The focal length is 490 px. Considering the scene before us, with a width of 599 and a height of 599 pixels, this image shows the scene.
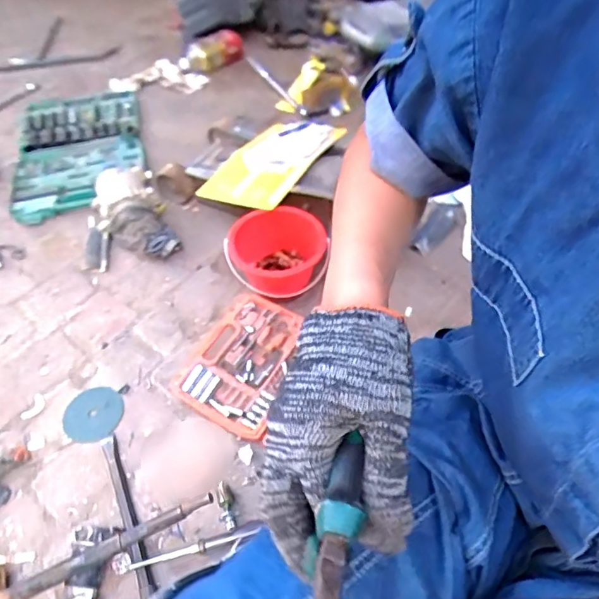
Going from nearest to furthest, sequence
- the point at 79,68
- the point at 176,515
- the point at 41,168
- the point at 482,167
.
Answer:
the point at 482,167, the point at 176,515, the point at 41,168, the point at 79,68

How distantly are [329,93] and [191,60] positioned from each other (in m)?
0.426

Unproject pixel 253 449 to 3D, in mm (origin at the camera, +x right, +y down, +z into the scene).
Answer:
(-76, 245, 795)

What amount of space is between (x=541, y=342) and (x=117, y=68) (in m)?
1.622

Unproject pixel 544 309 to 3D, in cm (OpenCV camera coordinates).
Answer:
(13.4, 0.5, 26.7)

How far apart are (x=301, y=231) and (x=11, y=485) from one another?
66.2 cm

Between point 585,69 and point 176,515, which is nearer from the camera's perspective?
point 585,69

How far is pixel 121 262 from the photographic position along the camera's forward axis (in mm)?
1032

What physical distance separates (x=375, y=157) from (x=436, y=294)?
696 millimetres

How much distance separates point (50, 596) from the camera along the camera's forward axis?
65.9cm

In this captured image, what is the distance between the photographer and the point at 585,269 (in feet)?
0.778

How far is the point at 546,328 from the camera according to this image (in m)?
0.261

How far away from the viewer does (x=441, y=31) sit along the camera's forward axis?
0.900ft

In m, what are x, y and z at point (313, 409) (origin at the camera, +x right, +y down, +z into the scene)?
(0.007, 0.056, 0.249)

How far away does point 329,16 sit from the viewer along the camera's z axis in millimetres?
1648

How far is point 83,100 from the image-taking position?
1.320 meters

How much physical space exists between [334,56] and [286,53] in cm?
16.9

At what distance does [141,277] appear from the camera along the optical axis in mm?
1009

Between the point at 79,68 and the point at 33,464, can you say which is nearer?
the point at 33,464

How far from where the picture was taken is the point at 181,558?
2.301 feet

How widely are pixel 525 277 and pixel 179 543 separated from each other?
655mm

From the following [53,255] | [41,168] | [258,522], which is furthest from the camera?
[41,168]

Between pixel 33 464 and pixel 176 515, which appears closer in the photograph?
pixel 176 515
